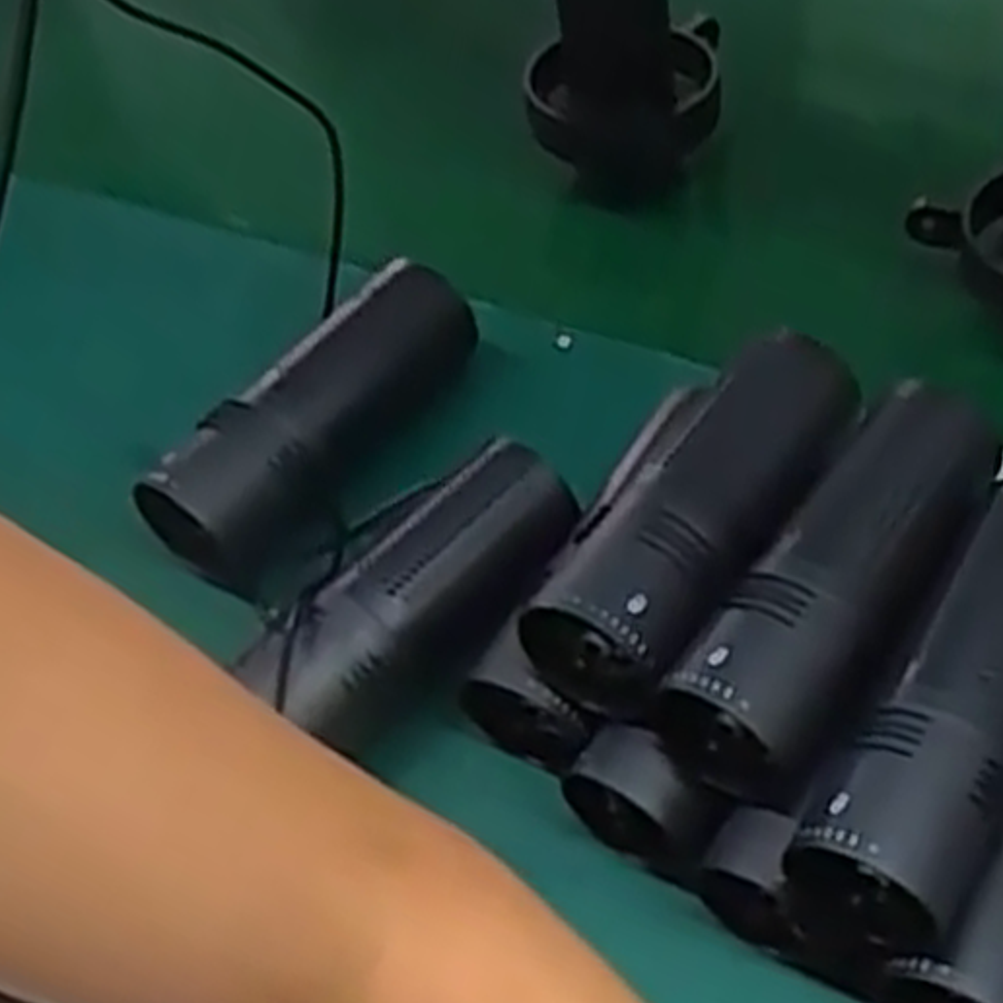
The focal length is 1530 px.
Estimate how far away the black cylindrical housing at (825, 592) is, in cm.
54.5
